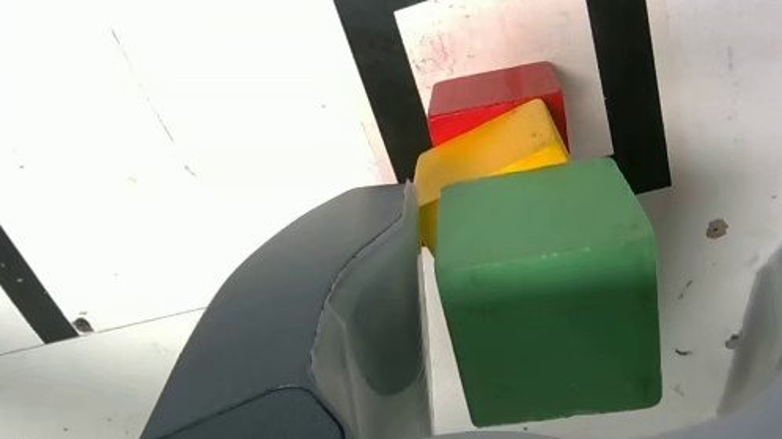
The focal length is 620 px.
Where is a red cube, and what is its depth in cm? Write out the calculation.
Position in the image: (494, 96)
Edges: (430, 103), (564, 103)
Size in pixels = 564 - 430 = 134 px
Physical size ~ 4.1 cm
Distance from the camera = focal length * physical size / size in pixels = 620 * 4.1 / 134 = 19.0 cm
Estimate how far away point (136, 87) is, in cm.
22.6
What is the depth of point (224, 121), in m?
0.229
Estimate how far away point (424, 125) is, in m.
0.224
